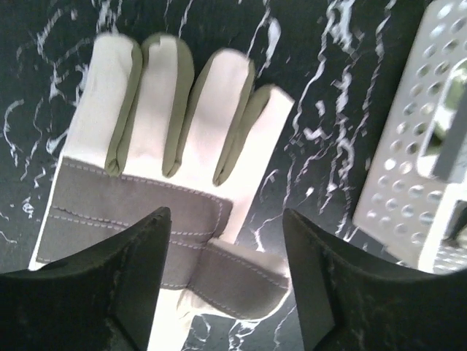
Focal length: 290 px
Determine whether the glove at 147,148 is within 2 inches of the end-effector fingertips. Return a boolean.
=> false
